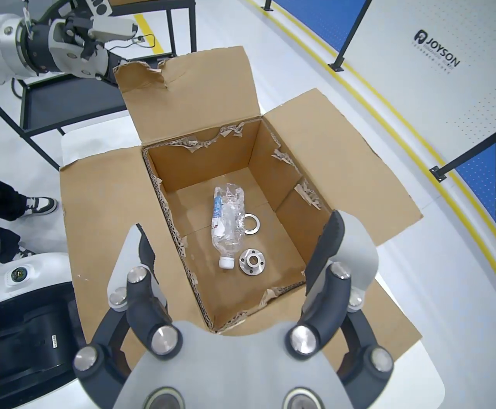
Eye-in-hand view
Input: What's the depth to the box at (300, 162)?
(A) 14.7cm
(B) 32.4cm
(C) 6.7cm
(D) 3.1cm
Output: (B) 32.4cm
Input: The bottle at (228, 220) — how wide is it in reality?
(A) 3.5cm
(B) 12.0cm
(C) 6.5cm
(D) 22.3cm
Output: (C) 6.5cm
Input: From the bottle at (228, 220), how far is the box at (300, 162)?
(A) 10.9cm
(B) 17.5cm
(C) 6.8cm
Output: (B) 17.5cm
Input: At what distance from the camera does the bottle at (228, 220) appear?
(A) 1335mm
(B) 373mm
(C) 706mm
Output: (B) 373mm
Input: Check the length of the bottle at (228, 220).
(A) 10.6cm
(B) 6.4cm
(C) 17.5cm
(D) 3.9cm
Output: (C) 17.5cm
